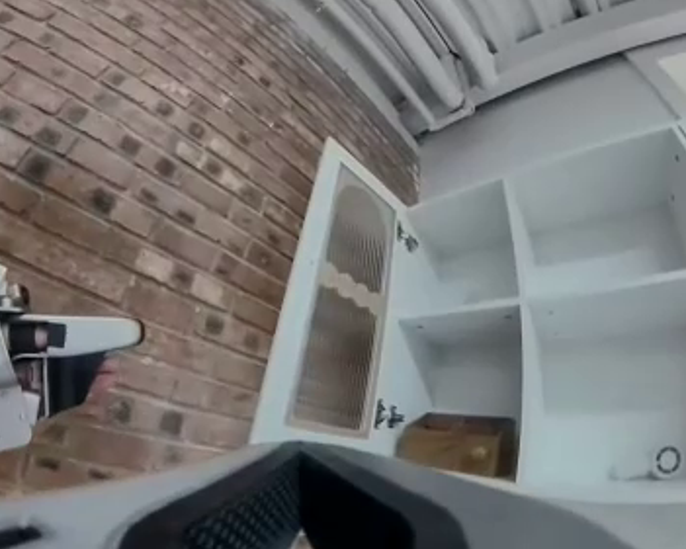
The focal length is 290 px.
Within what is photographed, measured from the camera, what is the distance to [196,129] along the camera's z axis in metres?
0.528

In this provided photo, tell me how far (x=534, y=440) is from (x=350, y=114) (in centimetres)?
105.9

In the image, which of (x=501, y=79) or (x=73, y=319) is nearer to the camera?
(x=73, y=319)

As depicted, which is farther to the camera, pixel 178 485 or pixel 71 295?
pixel 71 295

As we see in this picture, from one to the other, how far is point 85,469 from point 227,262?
16.44 inches

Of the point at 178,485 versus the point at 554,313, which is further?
the point at 554,313

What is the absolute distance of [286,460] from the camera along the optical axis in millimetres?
89

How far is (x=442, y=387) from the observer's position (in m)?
0.736

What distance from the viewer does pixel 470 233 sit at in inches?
32.44

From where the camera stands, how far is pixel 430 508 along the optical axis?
0.199 feet

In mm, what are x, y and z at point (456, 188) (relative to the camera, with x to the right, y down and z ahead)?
(460, -351, 1163)

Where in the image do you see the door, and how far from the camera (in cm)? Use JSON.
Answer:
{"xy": [346, 309], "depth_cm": 55.7}

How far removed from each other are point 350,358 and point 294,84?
77.5 centimetres

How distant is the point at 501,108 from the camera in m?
1.184

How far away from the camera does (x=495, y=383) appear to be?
65.4 cm

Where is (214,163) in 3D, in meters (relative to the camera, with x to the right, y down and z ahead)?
(-0.254, -0.229, 0.547)

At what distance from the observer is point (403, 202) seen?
1.140 metres

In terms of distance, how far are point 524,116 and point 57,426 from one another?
1.653m
